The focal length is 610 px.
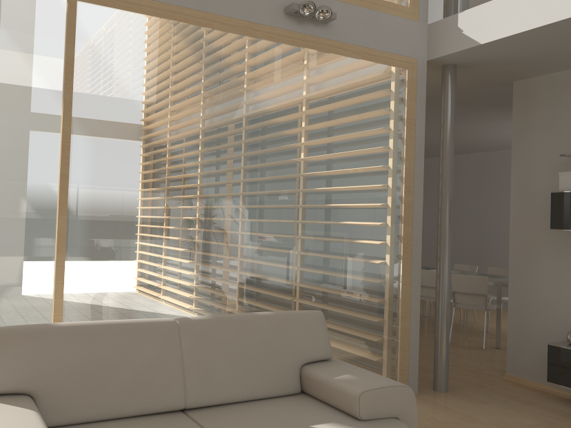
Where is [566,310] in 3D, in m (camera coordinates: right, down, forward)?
(2.31, 0.79, 4.98)

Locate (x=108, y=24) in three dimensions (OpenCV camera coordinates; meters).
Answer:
(-1.06, -1.14, 3.69)

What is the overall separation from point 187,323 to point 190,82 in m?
1.64

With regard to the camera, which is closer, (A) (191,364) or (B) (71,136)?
(A) (191,364)

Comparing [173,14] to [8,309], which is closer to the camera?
[8,309]

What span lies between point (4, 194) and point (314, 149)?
2047 millimetres

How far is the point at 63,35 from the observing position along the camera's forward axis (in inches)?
141

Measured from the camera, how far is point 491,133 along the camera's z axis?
857 centimetres

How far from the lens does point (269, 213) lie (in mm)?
4237

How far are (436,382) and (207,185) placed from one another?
2541mm

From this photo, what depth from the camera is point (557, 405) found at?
4.69m

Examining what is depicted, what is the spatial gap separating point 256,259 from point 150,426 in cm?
164

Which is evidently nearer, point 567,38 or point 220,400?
point 220,400

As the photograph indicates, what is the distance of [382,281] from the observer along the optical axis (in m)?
4.72

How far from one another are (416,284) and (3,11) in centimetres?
345

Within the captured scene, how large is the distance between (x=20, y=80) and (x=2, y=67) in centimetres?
11

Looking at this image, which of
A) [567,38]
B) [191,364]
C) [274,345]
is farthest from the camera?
[567,38]

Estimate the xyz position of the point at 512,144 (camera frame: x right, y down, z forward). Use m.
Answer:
(2.07, -0.63, 5.51)

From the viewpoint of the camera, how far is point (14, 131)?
3466 millimetres

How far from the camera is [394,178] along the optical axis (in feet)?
15.7

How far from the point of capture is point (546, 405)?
15.4ft

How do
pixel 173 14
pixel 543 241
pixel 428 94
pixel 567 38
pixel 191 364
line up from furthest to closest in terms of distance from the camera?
pixel 428 94 → pixel 543 241 → pixel 567 38 → pixel 173 14 → pixel 191 364

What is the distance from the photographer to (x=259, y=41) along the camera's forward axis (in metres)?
4.19
